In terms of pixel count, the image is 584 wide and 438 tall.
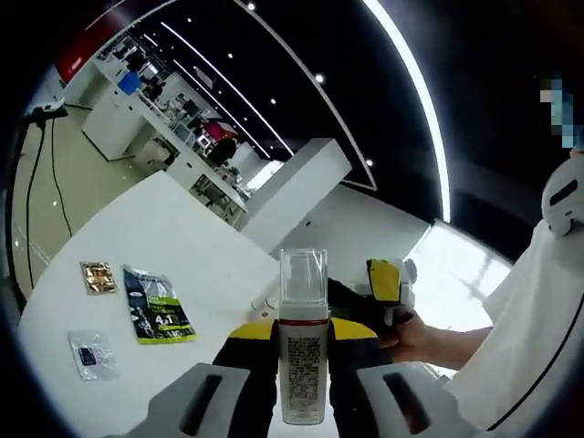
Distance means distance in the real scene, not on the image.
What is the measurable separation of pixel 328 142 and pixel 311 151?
0.329 metres

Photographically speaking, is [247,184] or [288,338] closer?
[288,338]

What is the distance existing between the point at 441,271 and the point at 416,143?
5.748ft

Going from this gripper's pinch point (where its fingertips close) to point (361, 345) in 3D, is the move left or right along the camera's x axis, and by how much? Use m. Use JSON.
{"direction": "right", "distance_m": 0.031}

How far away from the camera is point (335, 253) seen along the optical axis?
10.702 feet

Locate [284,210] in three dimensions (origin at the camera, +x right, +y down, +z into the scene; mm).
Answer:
(-259, -337, 3012)

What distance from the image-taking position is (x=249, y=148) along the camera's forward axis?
528.4 centimetres

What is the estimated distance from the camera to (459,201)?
200.7 centimetres

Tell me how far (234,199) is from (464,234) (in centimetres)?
340.2

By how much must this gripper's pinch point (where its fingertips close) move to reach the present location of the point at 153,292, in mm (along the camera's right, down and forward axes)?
(-269, 61, 143)

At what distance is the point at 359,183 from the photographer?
3.728 meters

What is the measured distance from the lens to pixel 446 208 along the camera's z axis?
6.395ft

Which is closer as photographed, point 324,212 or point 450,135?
point 450,135

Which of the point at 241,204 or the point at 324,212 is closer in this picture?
the point at 241,204

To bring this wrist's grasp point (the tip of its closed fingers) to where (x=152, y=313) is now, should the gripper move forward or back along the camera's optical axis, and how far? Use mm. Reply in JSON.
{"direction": "forward", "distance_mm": 105}

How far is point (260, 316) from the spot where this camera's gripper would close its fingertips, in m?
0.386

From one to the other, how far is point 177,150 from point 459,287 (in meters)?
3.918

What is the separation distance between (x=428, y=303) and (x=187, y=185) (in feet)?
10.964

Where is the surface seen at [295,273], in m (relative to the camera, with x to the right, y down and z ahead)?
(-0.003, 0.023, 0.104)

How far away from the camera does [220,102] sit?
4797mm

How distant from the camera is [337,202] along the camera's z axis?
395.6 cm

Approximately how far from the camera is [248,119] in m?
5.195

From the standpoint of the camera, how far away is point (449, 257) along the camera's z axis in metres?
2.125

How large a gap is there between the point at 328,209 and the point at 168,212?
140.83 inches

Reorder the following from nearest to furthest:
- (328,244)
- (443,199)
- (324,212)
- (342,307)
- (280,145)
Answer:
(342,307) → (443,199) → (328,244) → (324,212) → (280,145)

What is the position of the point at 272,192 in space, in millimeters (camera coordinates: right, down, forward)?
(-440, -617, 2934)

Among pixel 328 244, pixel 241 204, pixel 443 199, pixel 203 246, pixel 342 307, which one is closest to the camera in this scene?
pixel 342 307
